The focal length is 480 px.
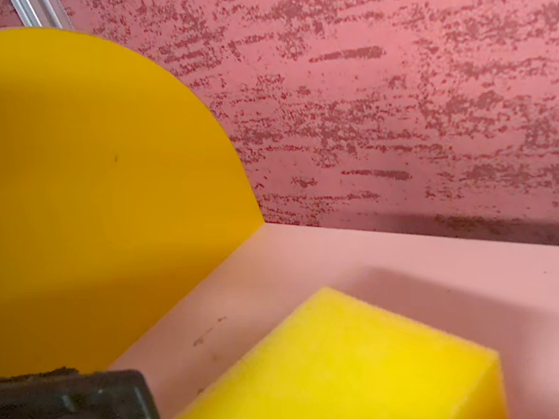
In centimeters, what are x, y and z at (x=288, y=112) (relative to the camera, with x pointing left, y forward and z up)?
(-1.0, 41.9, 7.4)

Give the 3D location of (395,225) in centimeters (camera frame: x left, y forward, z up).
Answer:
(-9.9, 39.9, -1.4)

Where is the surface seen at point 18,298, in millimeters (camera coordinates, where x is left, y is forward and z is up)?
(102, 202, -35)

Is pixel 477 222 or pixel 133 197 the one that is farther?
pixel 477 222

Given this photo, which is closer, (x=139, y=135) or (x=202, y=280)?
(x=139, y=135)

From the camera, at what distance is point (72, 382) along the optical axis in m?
0.11

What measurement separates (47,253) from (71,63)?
7.4 cm

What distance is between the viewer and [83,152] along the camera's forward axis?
221 mm

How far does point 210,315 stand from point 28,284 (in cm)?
7.7

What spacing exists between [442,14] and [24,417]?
28.4 cm

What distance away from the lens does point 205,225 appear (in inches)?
10.61

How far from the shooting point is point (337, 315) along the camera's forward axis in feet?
0.48

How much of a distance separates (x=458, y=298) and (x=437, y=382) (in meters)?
0.08

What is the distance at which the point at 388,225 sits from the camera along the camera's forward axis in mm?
404

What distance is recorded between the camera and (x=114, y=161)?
0.23 meters

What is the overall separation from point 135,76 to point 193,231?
0.07 meters

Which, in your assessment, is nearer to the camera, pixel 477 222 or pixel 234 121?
pixel 477 222

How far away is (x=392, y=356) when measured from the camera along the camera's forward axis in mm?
124

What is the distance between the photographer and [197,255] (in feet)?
0.87

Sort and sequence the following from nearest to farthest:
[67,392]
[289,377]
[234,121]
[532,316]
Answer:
1. [67,392]
2. [289,377]
3. [532,316]
4. [234,121]

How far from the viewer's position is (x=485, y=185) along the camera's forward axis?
1.070 feet

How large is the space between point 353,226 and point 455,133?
13.8cm

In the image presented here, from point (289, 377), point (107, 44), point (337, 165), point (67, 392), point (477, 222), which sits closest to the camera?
point (67, 392)
